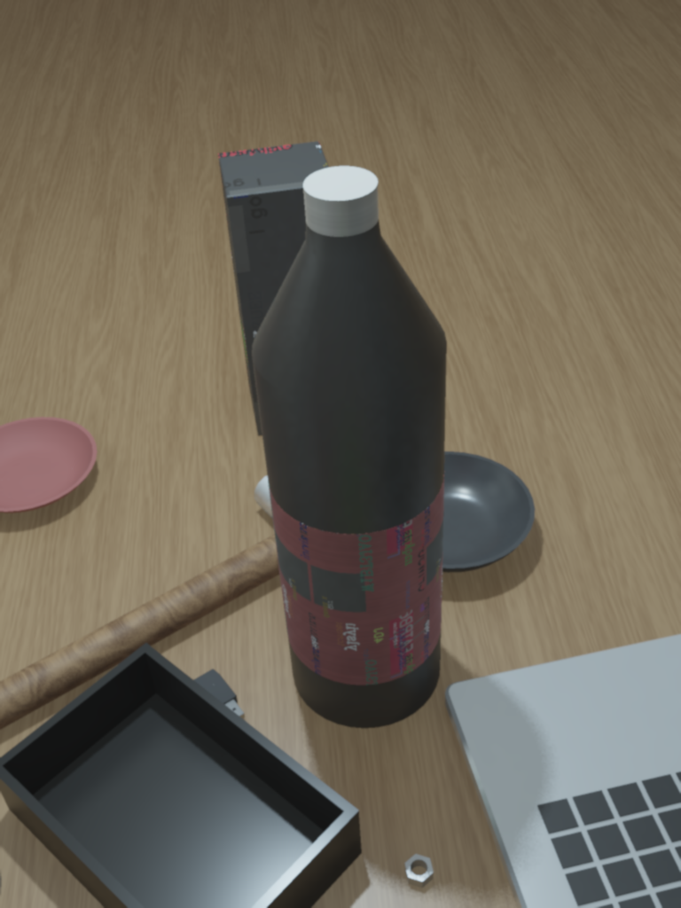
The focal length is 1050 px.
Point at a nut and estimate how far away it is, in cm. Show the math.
Pixel: (422, 863)
Endpoints: (419, 855), (419, 886)
Apparent size = 886 - 855 = 31 px
Physical size ~ 1.5 cm
Distance from the camera = focal length * physical size / apparent size = 1050 * 1.5 / 31 = 50.8 cm
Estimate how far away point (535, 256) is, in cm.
97.1
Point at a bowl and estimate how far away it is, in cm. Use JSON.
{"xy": [42, 461], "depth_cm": 77.8}
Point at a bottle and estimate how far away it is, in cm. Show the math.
Pixel: (355, 461)
Endpoints: (263, 447), (444, 447)
Apparent size = 444 - 263 = 181 px
Physical size ~ 8.5 cm
Distance from the camera = focal length * physical size / apparent size = 1050 * 8.5 / 181 = 49.3 cm
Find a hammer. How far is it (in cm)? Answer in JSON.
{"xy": [139, 627], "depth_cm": 62.8}
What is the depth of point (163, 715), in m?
0.604
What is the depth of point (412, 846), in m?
0.539
